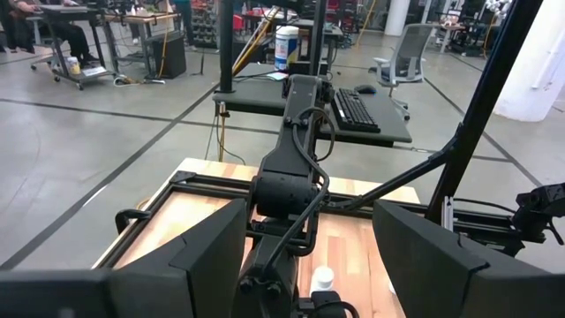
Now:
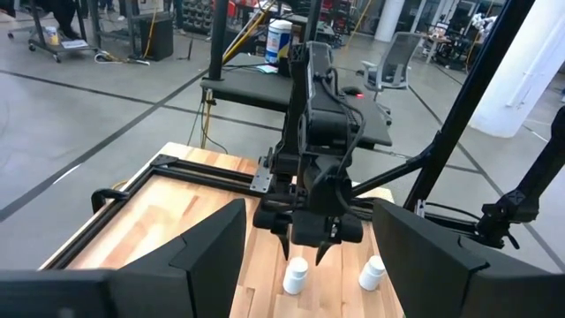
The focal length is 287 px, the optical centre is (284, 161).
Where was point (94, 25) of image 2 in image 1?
[111, 51]
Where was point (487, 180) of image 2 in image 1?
[519, 168]
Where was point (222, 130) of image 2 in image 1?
[239, 140]
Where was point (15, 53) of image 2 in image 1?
[41, 85]
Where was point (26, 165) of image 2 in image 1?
[58, 190]
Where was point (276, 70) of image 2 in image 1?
[287, 76]
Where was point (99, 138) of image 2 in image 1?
[122, 158]
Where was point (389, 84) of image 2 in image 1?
[404, 78]
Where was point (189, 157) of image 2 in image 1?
[206, 171]
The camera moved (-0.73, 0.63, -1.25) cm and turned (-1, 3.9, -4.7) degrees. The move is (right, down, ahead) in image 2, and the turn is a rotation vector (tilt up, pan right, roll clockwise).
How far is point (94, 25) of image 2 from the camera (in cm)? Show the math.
Match in image 1: (111, 51)
Lens distortion: small
With the camera's turn undone = (111, 51) rotated by (1, -3.9, 4.7) degrees = (92, 25)
Shift in x = 92 - 94 = -2 px, too small to triangulate
Depth ~ 402.3 cm
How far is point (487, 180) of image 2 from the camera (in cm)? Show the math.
Match in image 1: (519, 168)
Lens distortion: small
With the camera's turn undone = (519, 168) rotated by (1, -3.9, 4.7) degrees = (487, 180)
Shift in x = 487 - 487 = 0 px, too small to triangulate
Depth ~ 291.7 cm
